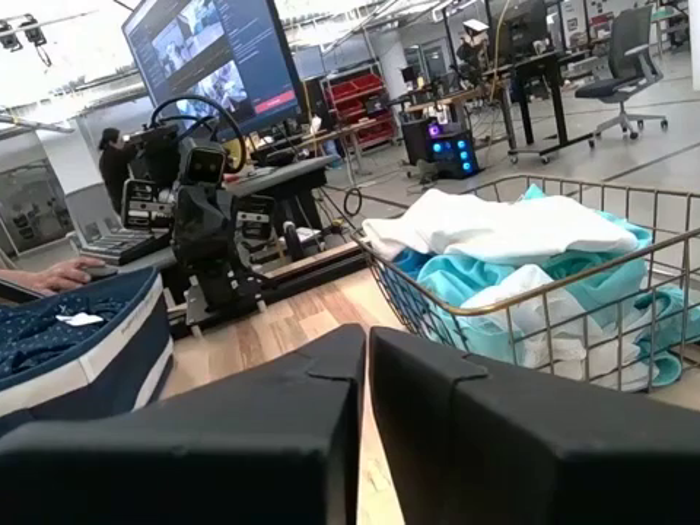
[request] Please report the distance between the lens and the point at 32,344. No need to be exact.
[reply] 19 in
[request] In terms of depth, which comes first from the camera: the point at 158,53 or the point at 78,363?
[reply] The point at 78,363
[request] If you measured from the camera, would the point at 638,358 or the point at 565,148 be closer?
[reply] The point at 638,358
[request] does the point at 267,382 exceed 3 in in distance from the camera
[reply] Nope
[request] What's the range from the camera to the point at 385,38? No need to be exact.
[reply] 204 in
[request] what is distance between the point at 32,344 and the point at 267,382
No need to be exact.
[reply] 21 in
